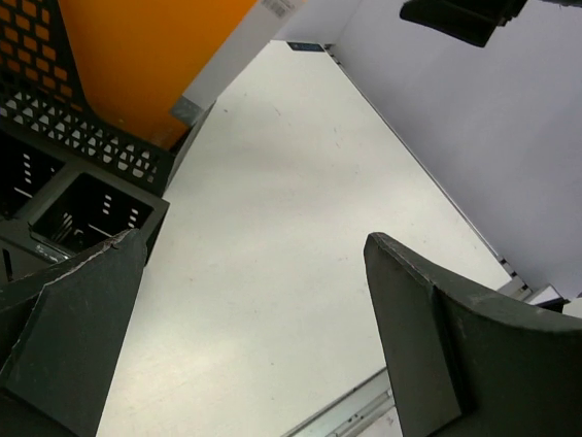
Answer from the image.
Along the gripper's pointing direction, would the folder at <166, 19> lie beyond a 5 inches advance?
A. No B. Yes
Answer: B. Yes
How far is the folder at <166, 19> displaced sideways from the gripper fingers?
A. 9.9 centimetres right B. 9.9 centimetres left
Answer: B. 9.9 centimetres left
